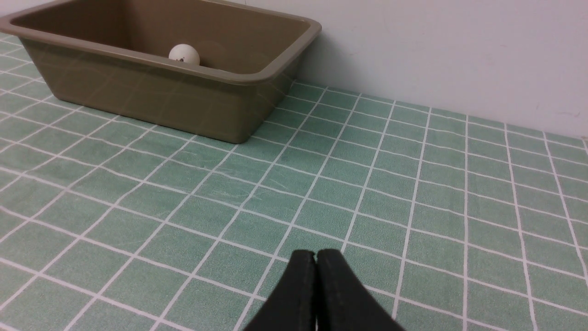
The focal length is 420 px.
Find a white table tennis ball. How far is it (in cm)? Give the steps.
Location: (182, 53)
Edges: (171, 50), (199, 56)
Size in the image = sqrt((199 - 171)**2 + (56 - 50)**2) = 29 px
Real size ~ 3.8 cm
Depth = focal length * real size / size in the image = 420 * 3.8 / 29 = 55.0 cm
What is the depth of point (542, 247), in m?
0.368
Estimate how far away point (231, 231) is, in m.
0.346
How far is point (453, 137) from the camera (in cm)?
52.0
